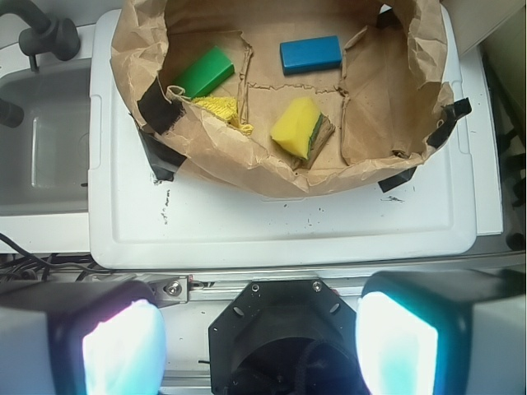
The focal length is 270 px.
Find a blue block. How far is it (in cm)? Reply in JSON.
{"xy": [310, 55], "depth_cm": 27.6}
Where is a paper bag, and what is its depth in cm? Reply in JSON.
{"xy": [205, 157], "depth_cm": 17.8}
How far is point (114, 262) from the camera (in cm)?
28.7
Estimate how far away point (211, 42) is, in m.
0.287
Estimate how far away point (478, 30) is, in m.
0.248
